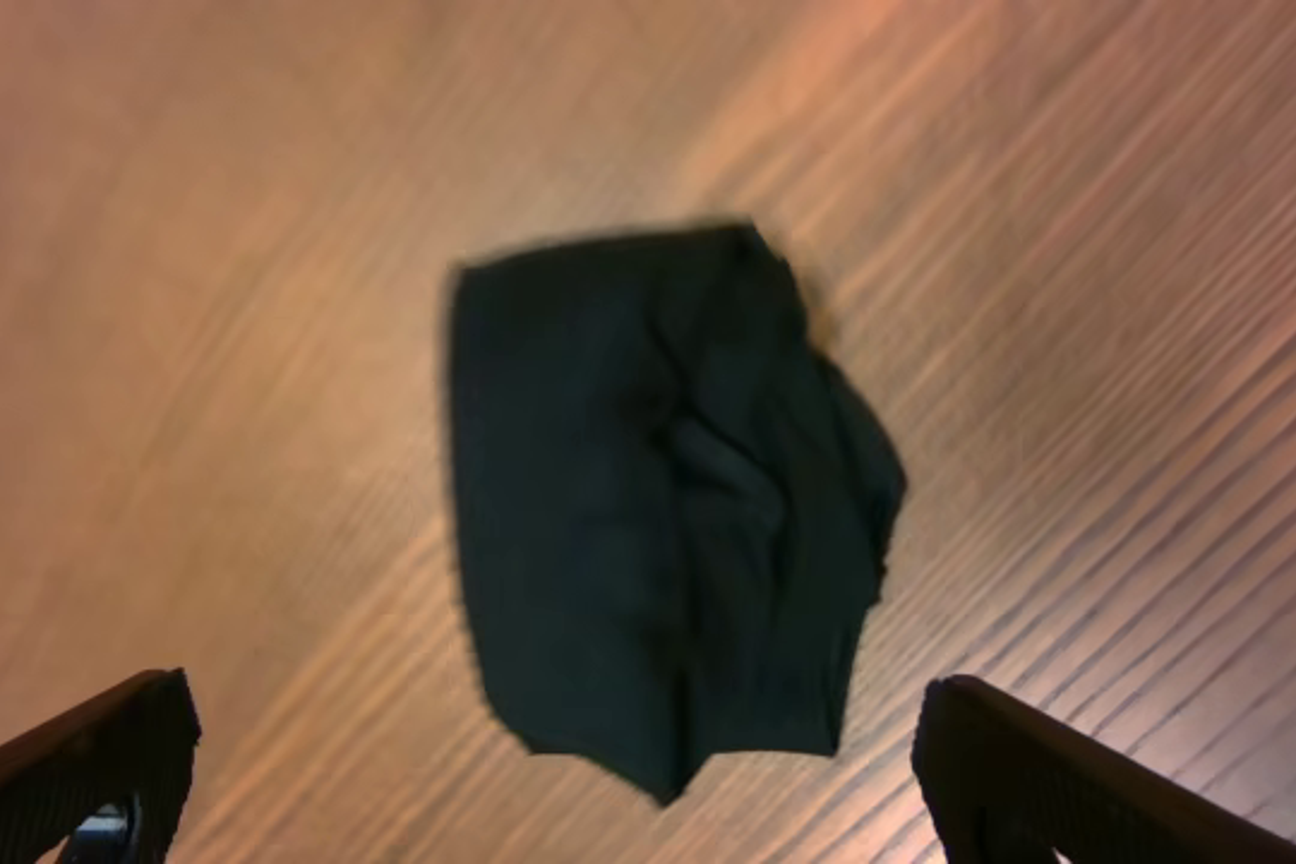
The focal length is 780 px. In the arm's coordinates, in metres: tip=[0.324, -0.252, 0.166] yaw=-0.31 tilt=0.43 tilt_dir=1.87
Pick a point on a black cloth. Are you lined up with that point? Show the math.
Black cloth: pixel (682, 476)
Where the gripper would land: (689, 495)
Gap right in the image ≈ -0.002 m
Gap up in the image ≈ 0.007 m
Image right, in the arm's axes = (cos(yaw), sin(yaw)) = (cos(-0.31), sin(-0.31)) = (0.952, -0.305)
Image up, in the arm's axes = (-sin(yaw), cos(yaw)) = (0.305, 0.952)
Move = gap right * image right + gap up * image up = -0.002 * (0.952, -0.305) + 0.007 * (0.305, 0.952) = (0.000, 0.007) m
New position = tip + move = (0.324, -0.252) + (0.000, 0.007) = (0.324, -0.245) m
Distance to move = sqrt(0.000^2 + 0.007^2) = 0.007 m
Lined up (within 0.02 m)? 0.007 < 0.02, so yes
